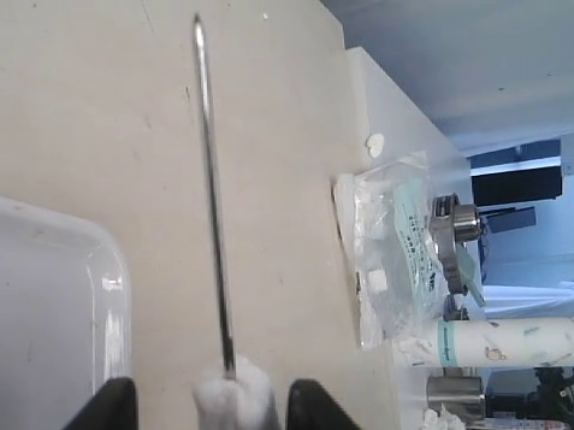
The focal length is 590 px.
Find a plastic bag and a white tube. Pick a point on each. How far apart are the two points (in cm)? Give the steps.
Plastic bag: pixel (401, 280), depth: about 72.5 cm
White tube: pixel (549, 342), depth: about 76.5 cm
Difference in the image plane: about 21.6 cm
Depth difference = 76.5 - 72.5 = 4.0 cm
Total distance = sqrt(difference in the image plane^2 + depth difference^2) = sqrt(21.6^2 + 4.0^2) = 22.0 cm
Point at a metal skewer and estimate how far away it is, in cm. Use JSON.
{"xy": [201, 51], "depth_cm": 42.4}
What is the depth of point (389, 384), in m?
0.77
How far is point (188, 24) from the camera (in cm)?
41.1
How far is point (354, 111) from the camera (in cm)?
78.2
